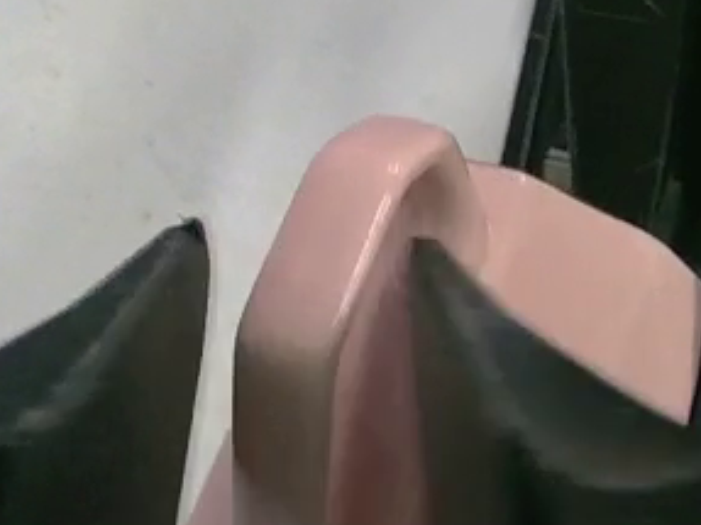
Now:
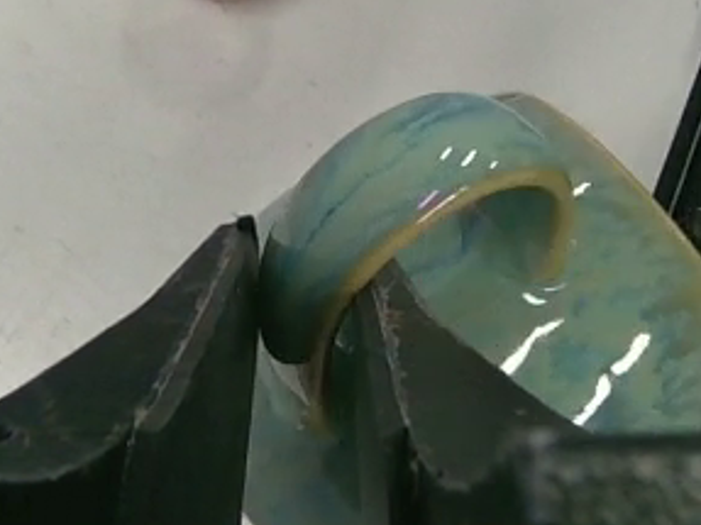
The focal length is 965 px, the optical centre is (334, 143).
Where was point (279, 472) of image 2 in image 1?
moved
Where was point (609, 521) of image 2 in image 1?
on the gripper
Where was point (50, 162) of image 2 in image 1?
out of view
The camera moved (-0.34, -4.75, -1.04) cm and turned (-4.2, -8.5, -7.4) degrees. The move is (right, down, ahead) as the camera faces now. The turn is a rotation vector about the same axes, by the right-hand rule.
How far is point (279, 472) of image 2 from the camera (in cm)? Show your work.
Same point in image 1: it moved, so can't triangulate
Depth ≈ 14.9 cm
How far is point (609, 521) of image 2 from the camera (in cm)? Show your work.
Same point in image 1: it moves with the camera, so can't triangulate
Depth ≈ 3.2 cm
